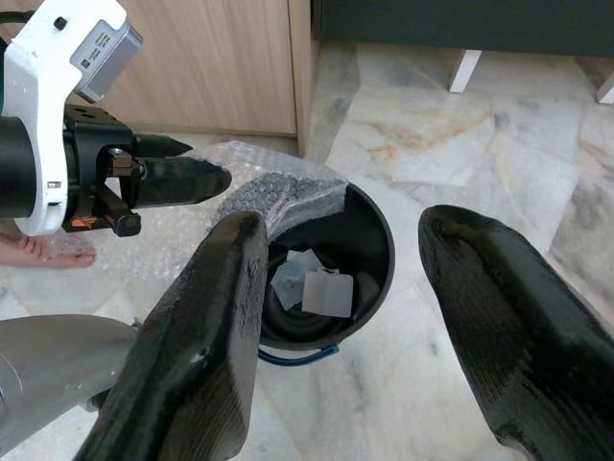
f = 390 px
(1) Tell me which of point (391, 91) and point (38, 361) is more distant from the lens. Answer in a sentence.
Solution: The more distant is point (391, 91).
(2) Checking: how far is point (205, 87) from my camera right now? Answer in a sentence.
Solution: Point (205, 87) sits about 0.814 m away.
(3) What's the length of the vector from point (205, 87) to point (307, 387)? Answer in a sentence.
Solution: They're about 0.650 m apart.
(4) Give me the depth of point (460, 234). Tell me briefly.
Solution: Maybe 0.077 m.
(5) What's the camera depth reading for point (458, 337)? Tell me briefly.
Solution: Roughly 0.083 m.
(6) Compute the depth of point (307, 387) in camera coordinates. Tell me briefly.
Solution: Approximately 0.777 m.
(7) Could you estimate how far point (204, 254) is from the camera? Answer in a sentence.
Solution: It's 0.071 m away.
